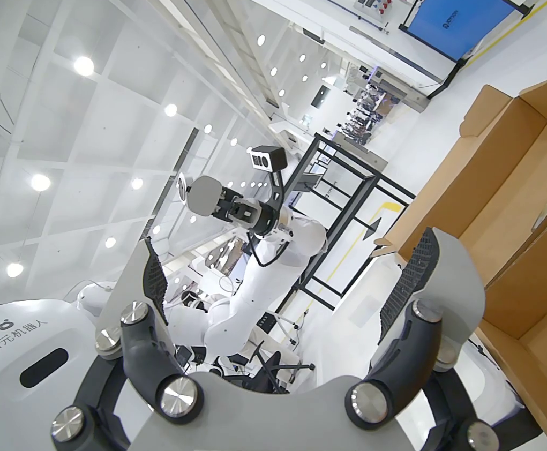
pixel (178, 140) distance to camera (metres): 4.25
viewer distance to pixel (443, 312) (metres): 0.07
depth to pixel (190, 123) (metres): 4.25
